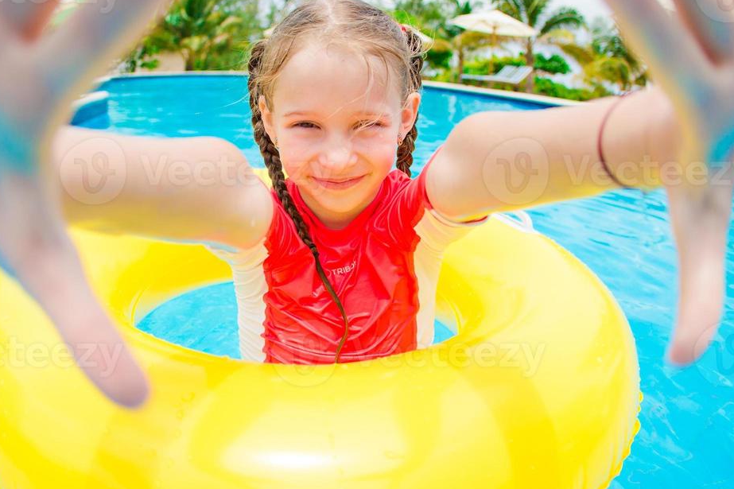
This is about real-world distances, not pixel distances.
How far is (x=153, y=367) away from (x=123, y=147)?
56cm

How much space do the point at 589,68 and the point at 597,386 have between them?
16347mm

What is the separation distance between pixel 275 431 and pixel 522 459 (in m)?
0.52

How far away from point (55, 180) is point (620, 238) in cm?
495

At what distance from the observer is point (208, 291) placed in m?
4.19

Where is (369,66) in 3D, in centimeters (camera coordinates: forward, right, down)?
(145, 1, -39)

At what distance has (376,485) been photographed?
1.34 m

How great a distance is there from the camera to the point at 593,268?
15.4 feet

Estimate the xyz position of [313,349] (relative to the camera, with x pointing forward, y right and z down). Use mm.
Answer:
(1874, -147, 287)

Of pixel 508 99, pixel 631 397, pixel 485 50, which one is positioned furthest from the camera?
pixel 485 50

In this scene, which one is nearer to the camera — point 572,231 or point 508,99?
point 572,231

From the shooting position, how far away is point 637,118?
1.04 metres

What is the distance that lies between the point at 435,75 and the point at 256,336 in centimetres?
1846

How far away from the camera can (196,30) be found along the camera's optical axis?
21136mm

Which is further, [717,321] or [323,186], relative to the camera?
[323,186]

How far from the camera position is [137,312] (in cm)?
243

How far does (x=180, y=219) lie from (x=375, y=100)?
19.5 inches

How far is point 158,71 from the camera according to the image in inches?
834

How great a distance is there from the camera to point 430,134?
978 centimetres

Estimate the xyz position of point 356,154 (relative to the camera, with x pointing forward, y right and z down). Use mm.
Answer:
(1483, -23, -201)

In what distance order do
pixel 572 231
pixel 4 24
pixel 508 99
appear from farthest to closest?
pixel 508 99 > pixel 572 231 > pixel 4 24

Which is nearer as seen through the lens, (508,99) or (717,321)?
(717,321)

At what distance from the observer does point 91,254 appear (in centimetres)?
230
